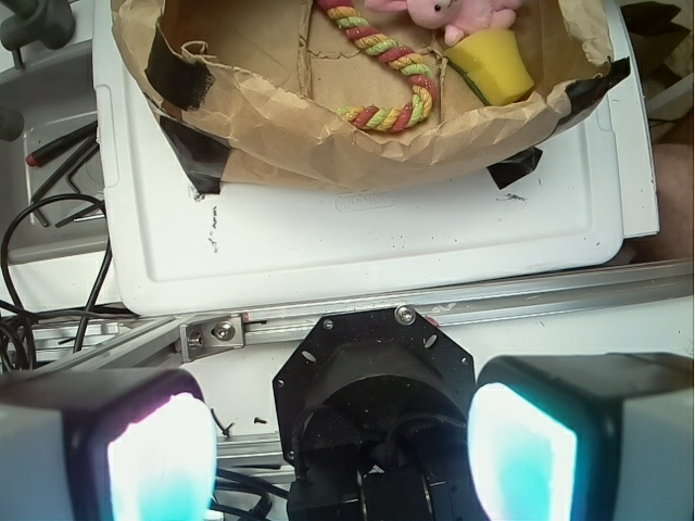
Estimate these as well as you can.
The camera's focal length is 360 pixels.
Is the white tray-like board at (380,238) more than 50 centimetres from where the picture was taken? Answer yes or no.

No

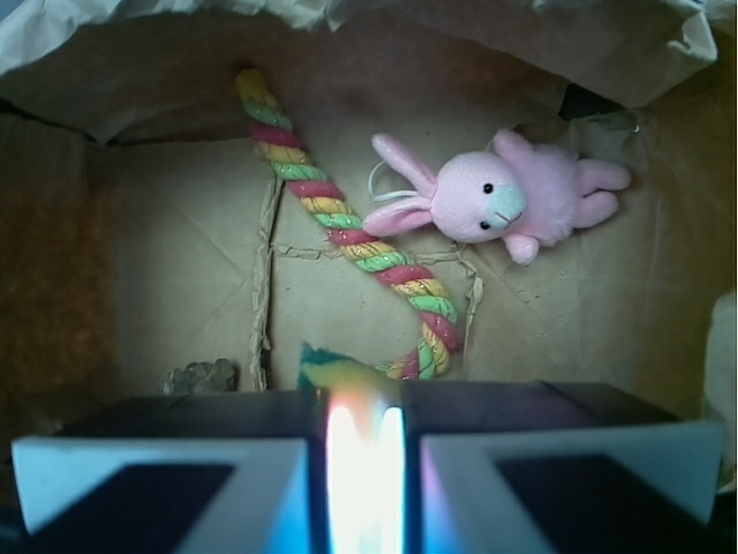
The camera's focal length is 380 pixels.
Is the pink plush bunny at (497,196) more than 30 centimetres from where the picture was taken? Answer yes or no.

No

